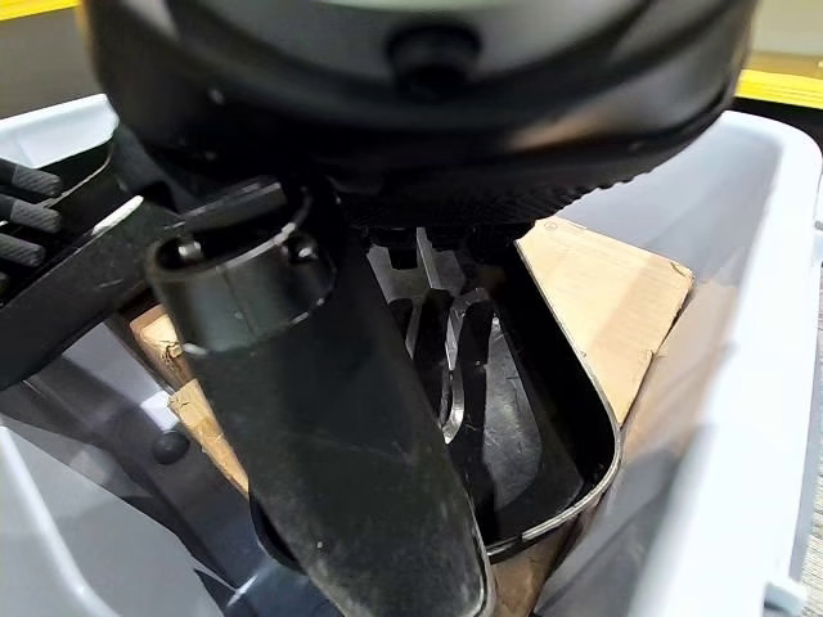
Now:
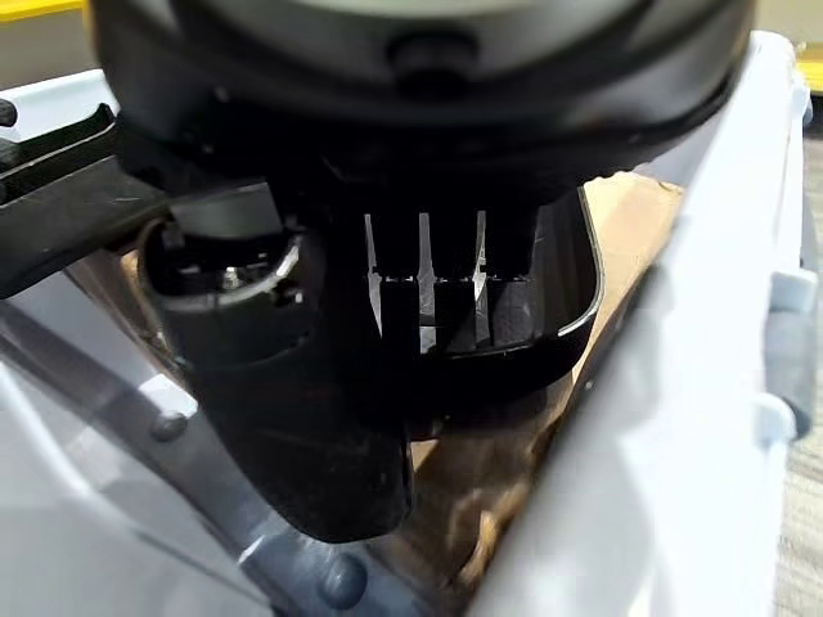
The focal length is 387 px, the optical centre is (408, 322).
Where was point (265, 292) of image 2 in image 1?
moved
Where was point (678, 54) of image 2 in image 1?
on the gripper
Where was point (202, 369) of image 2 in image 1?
on the gripper
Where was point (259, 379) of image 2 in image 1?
on the gripper
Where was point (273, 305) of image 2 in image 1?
on the gripper
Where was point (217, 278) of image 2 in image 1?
on the gripper
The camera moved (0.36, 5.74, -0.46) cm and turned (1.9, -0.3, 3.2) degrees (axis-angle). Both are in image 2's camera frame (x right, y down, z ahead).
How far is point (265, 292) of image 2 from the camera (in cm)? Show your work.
Same point in image 1: it moved, so can't triangulate
Depth by eye ≈ 5.6 cm
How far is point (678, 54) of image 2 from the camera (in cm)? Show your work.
Same point in image 1: it moves with the camera, so can't triangulate
Depth by eye ≈ 4.0 cm
